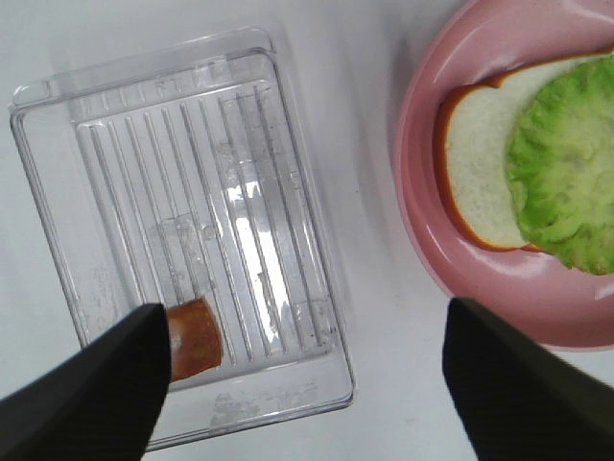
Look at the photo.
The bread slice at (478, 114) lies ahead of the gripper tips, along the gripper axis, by 15cm.
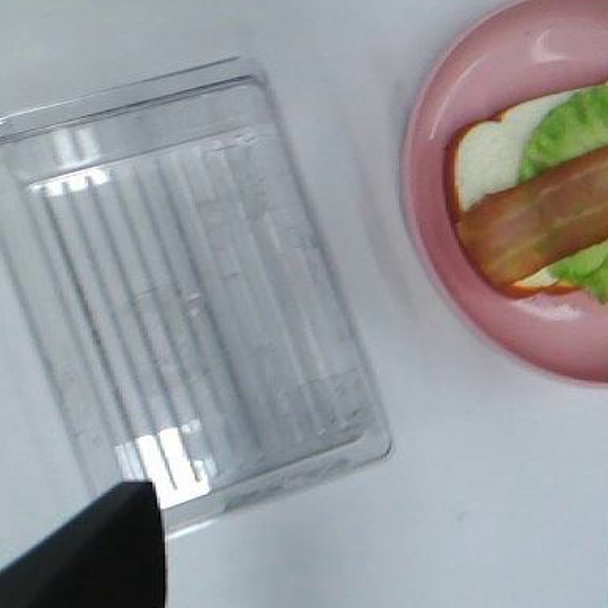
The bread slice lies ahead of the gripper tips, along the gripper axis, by 30cm.
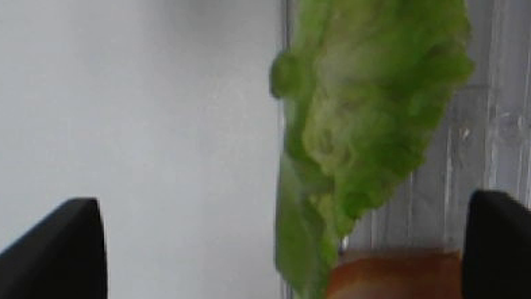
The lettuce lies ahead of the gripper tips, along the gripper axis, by 7cm.
